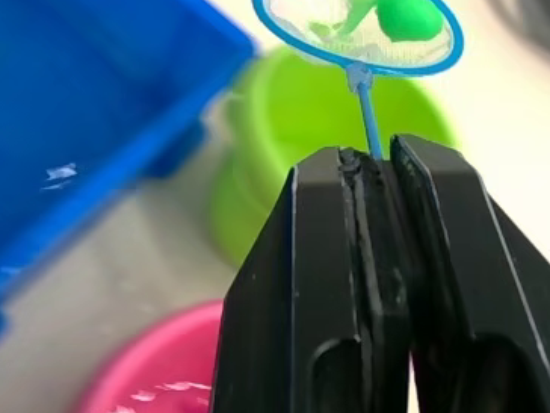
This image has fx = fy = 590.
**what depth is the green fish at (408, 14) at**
~191 mm.

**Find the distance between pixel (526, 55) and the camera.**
~513 mm.

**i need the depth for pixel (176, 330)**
~219 mm.

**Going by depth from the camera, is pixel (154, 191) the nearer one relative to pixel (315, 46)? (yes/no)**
No.

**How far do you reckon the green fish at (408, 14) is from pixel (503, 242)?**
~145 mm.

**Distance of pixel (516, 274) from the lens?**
~62 mm.

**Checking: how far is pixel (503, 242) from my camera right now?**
~64 mm.

